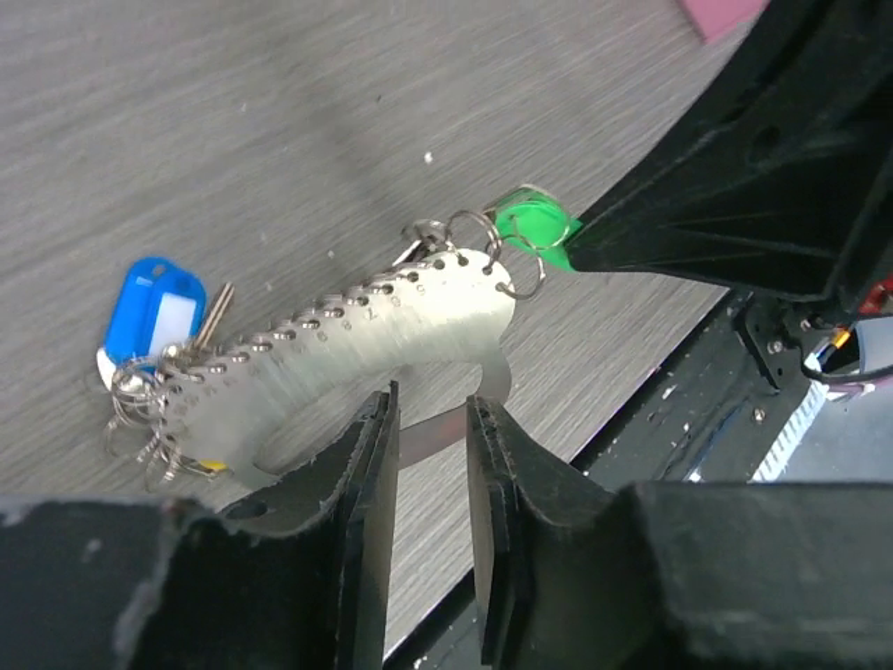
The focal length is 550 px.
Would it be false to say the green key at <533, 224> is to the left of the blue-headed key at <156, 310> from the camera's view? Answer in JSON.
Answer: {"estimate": "yes"}
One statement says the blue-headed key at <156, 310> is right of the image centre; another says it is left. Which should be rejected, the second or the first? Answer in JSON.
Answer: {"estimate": "the first"}
